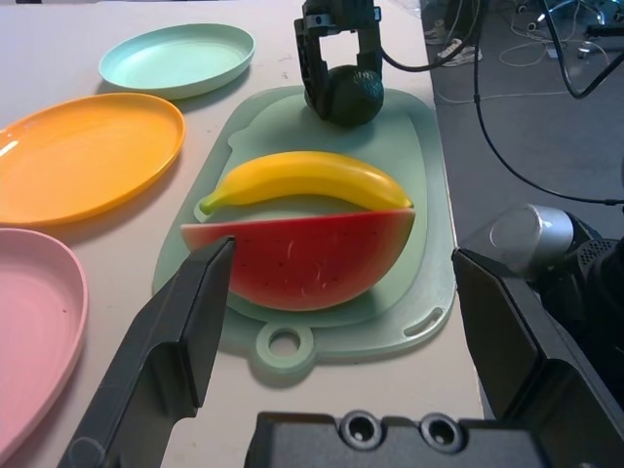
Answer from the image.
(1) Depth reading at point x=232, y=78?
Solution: It's about 46.9 centimeters away.
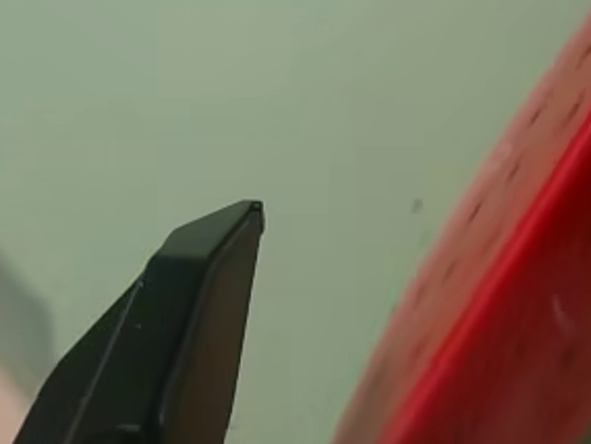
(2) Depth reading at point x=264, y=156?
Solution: It's about 20.2 centimeters away.
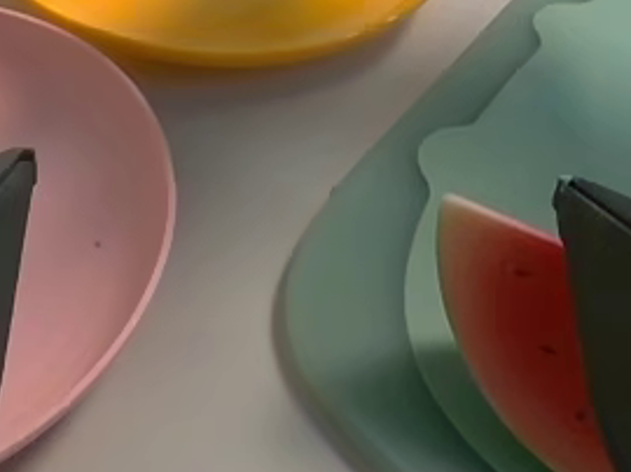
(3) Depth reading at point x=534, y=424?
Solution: It's about 22.6 centimeters away.
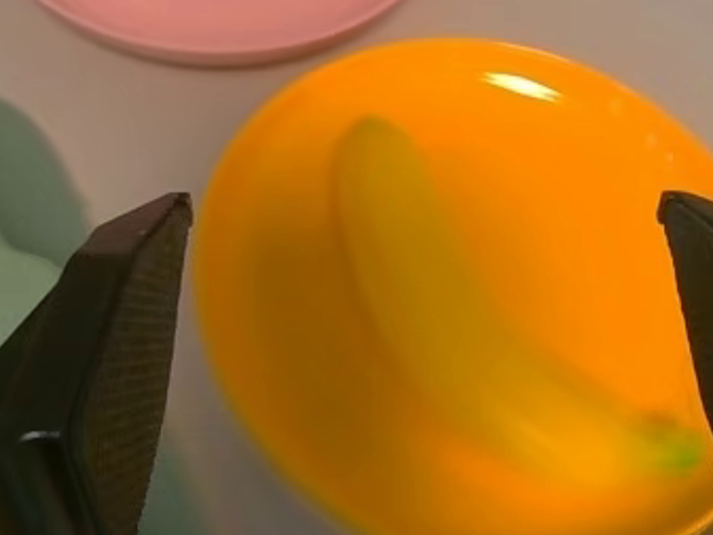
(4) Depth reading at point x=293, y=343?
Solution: It's about 26.7 centimeters away.
